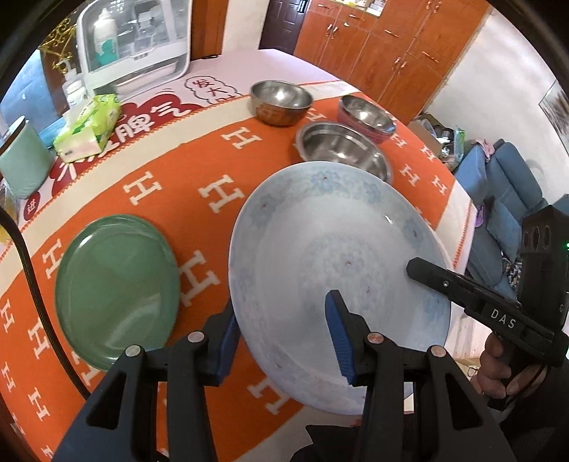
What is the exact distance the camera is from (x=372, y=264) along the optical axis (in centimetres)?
15.8

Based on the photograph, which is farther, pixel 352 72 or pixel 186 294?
pixel 352 72

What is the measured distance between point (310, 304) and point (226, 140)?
0.927 feet

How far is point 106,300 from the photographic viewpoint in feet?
0.567

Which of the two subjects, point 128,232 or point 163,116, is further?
point 163,116

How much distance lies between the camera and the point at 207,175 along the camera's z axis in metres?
0.272

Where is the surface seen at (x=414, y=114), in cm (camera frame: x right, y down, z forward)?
(104.9, -101.3, 130.3)

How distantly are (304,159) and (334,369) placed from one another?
0.734 ft

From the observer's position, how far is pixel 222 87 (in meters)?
0.380

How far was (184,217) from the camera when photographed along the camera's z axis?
0.788ft

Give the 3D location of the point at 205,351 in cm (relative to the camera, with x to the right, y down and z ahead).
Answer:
(-2.9, 4.1, 7.1)

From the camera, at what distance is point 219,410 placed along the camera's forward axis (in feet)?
0.533

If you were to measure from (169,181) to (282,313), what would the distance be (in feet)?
0.766

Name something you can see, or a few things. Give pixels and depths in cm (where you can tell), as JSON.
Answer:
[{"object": "pale blue floral ceramic plate", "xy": [331, 270], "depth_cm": 14.6}, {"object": "green tissue pack", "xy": [89, 128]}, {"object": "mint canister", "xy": [23, 160]}, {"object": "white clear-fronted cabinet", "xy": [135, 46]}, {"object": "round green plate", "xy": [117, 291], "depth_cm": 18.1}]

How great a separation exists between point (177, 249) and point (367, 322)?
0.659 ft

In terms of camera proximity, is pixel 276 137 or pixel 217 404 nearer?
pixel 217 404

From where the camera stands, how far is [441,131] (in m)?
1.260

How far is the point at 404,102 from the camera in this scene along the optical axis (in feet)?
4.234
